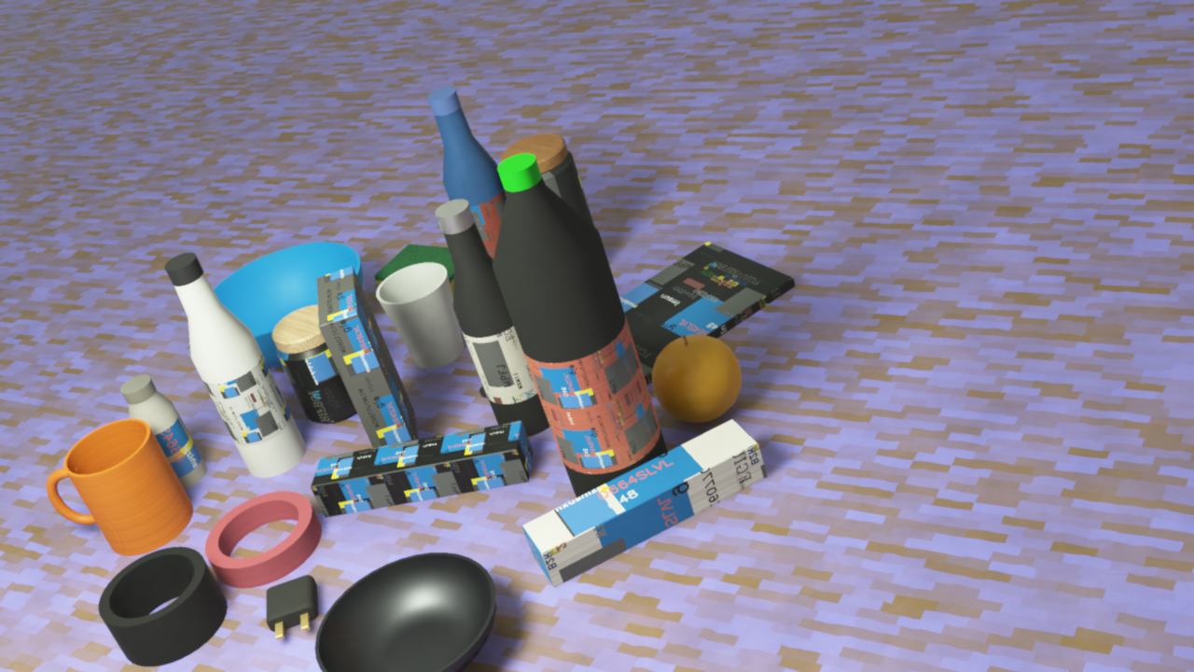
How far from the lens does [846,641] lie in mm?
1046

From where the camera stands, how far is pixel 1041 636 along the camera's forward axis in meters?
1.00

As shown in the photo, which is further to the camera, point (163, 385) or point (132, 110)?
point (132, 110)

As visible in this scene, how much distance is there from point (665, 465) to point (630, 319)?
11.06 inches

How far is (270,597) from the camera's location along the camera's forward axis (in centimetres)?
123.5

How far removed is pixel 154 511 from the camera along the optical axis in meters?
1.36

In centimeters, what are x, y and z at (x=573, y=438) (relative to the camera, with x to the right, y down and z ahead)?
(-1.9, 8.4, 120.3)

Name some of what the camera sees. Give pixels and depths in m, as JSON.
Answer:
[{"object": "box", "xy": [423, 469], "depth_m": 1.300}]

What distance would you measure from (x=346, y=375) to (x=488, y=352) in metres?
0.13

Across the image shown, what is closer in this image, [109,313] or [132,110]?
[109,313]

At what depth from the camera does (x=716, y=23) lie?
6.749ft

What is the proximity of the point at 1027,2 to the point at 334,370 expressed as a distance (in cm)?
100.1

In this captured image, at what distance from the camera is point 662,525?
1.19 metres

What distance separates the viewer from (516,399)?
1.33 m

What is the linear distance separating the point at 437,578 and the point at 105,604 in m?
0.29

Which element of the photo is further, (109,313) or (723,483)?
(109,313)

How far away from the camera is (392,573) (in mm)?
1196

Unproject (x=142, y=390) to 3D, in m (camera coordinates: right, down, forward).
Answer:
(-0.430, 0.052, 1.389)
